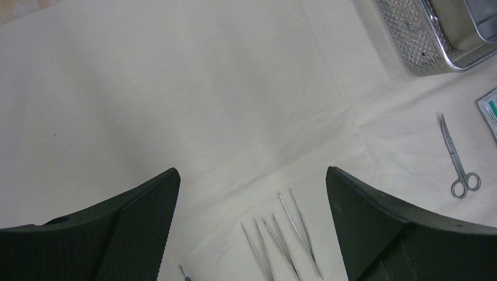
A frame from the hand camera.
The scissors @ (x=463, y=180) are located 16 in from the end effector's fingertips.
The remaining forward travel before the fingers are even with the cloth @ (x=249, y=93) is 7 in.
